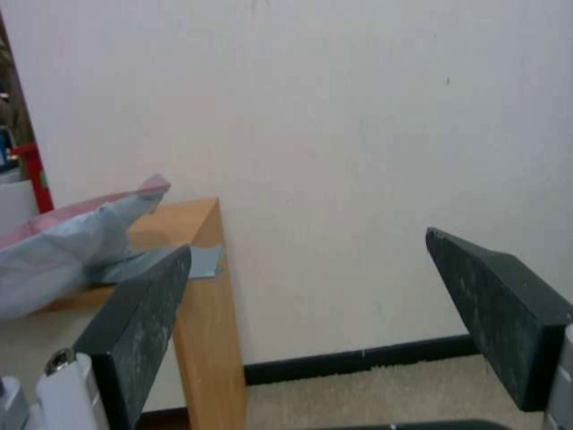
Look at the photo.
The image puts point x=120, y=393 at a depth of 75 millimeters.
A string stretched from point x=120, y=393 to the white wall near x=359, y=149 would measure 693 millimeters.
In this image, the depth of point x=367, y=137 is roughly 709 millimeters.
Point x=138, y=40 and point x=418, y=211 are 736 millimeters apart.
Measured from the camera, the closer of point x=166, y=323 and point x=227, y=88 is point x=166, y=323.
The distance between the lens and the white wall near x=359, y=149 is 714 millimeters.
